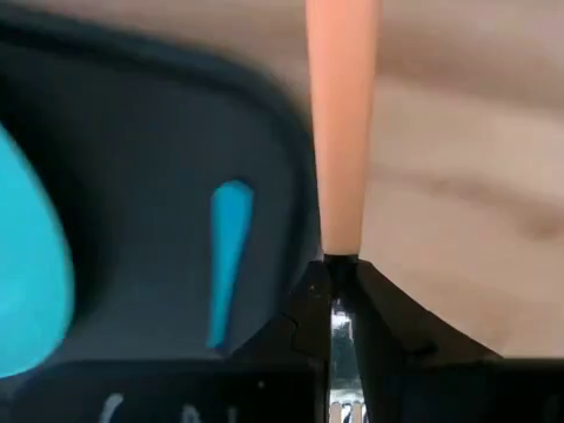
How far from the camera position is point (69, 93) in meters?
0.23

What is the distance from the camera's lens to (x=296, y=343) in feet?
0.20

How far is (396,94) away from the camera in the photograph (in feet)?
0.60

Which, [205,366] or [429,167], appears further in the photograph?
[429,167]

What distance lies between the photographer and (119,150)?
0.23 m

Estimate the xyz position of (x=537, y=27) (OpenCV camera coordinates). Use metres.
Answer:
(0.112, -0.081, 0.158)

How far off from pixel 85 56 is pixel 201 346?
7.68 inches

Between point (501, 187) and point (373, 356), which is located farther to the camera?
point (501, 187)

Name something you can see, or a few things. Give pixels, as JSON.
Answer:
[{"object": "orange handle", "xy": [341, 240]}]

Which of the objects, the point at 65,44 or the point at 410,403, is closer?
the point at 410,403

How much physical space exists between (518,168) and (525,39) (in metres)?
0.06

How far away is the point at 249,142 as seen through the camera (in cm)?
20.8

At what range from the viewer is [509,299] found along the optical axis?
0.20 metres

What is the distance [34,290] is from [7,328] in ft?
0.17

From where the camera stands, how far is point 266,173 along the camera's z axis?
0.695 feet

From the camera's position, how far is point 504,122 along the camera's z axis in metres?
0.17

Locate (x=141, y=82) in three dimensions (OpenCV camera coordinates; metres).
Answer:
(-0.076, -0.070, 0.212)

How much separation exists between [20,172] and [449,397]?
27.3 centimetres
